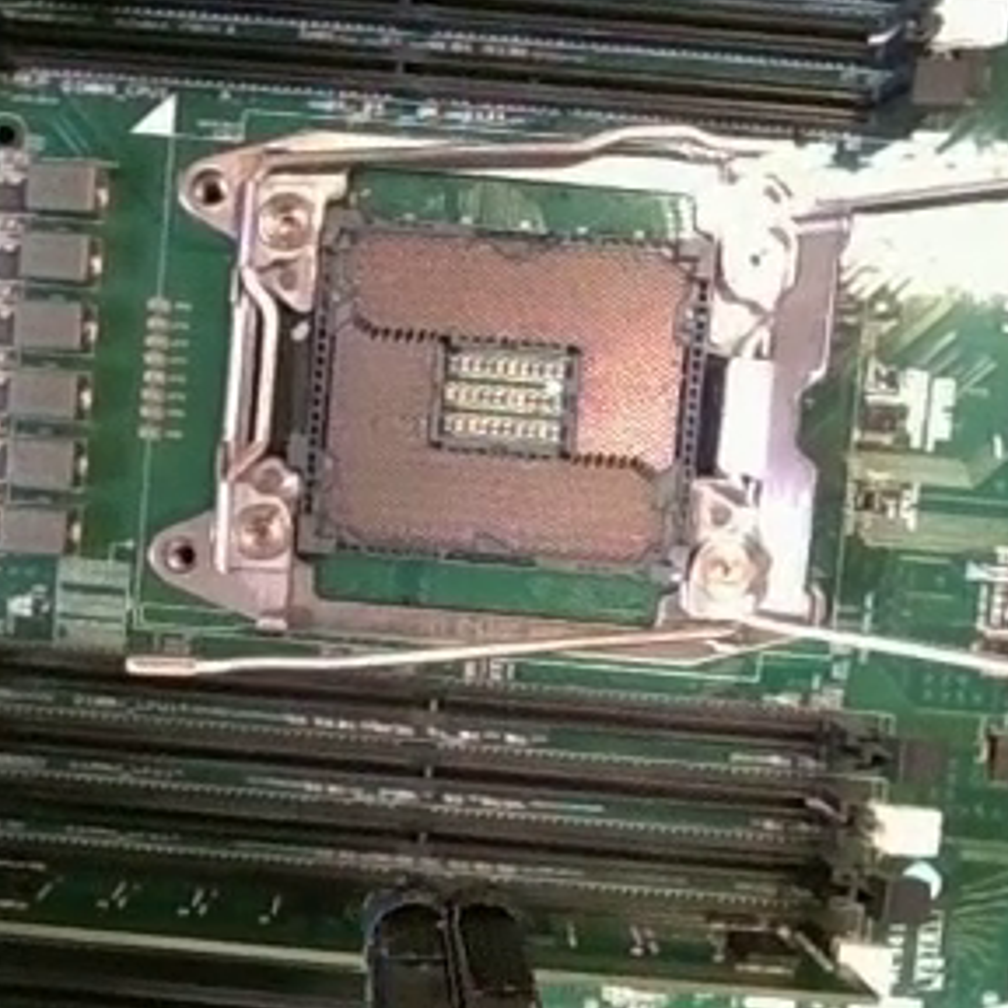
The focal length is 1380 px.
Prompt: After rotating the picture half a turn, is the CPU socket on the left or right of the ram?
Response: Left

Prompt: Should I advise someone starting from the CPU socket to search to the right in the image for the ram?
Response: No

